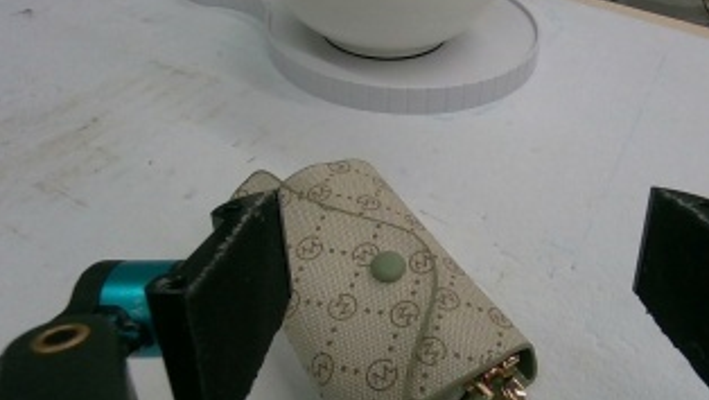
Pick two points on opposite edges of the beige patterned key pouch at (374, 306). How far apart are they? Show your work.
Real size: about 5.5 cm
Edge pixels: (294, 349), (455, 263)
Apparent size = sqrt((455 - 294)^2 + (349 - 263)^2) = 183 px
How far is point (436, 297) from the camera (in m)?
0.14
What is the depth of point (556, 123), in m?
0.26
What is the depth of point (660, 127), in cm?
26.5
